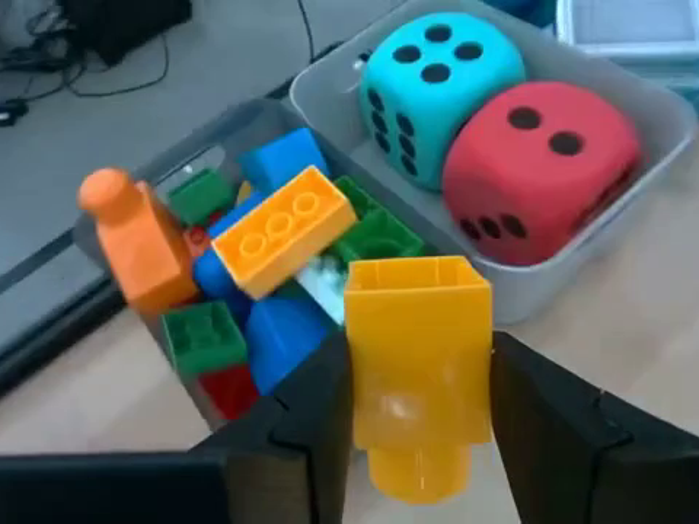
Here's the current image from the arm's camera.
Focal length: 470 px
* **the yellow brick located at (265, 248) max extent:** 64 millimetres.
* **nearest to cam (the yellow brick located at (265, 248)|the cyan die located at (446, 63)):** The yellow brick.
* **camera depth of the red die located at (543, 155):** 231 millimetres.
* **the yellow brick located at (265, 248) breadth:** 37 millimetres.
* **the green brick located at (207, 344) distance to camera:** 222 millimetres.
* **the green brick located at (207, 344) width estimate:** 33 millimetres.
